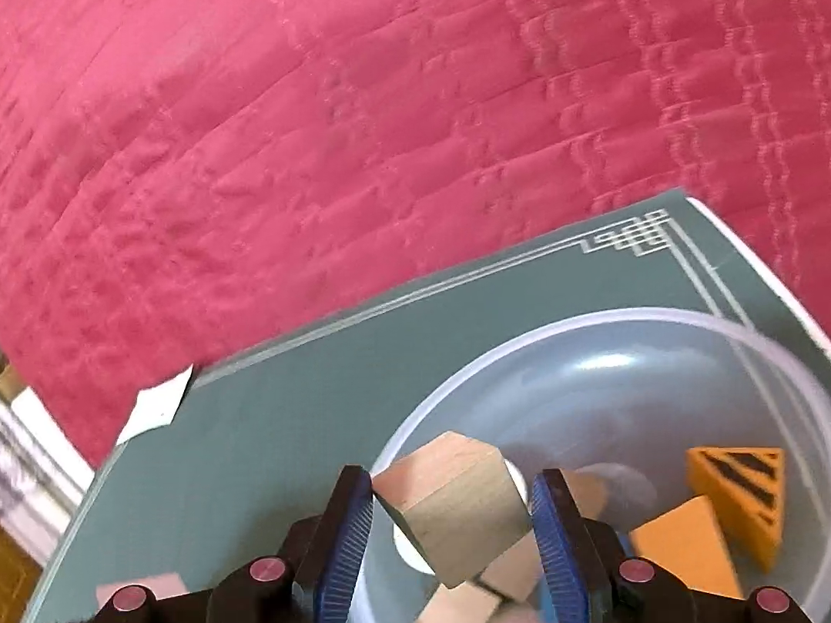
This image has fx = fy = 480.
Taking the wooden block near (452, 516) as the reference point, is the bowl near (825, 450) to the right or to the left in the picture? right
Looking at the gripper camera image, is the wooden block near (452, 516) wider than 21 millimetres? yes
